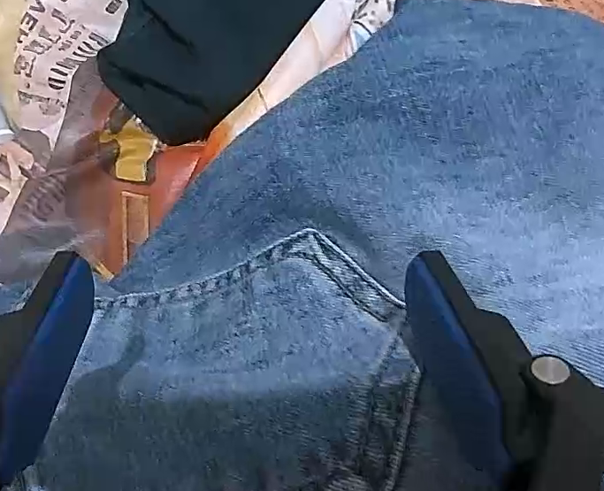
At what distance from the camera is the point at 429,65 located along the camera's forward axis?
7.26 inches

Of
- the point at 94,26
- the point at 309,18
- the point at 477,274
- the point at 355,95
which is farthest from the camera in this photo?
the point at 94,26

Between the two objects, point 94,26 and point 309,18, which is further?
point 94,26

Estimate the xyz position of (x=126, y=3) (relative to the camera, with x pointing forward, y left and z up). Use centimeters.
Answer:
(33.5, 12.2, 16.4)

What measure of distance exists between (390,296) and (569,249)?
58 mm

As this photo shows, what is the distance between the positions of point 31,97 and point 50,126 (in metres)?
0.033

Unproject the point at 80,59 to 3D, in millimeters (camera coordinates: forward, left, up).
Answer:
(302, 138, 111)

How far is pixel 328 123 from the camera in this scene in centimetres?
18.1

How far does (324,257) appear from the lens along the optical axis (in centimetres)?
16.5

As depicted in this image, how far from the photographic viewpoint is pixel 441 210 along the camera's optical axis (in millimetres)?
160

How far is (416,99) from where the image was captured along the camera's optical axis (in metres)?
0.178

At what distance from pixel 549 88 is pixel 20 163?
0.874ft

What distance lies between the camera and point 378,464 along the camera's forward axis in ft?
0.353

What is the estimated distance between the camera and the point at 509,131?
0.564 ft

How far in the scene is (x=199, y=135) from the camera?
0.288m

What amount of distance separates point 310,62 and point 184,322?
0.446ft

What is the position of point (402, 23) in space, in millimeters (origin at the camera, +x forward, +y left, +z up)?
(193, -40, 83)

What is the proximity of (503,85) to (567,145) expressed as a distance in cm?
3.2

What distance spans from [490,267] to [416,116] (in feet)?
0.189

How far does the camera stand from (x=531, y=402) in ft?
0.258

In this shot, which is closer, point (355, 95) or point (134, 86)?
point (355, 95)

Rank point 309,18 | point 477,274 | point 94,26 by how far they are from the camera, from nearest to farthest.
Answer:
point 477,274, point 309,18, point 94,26
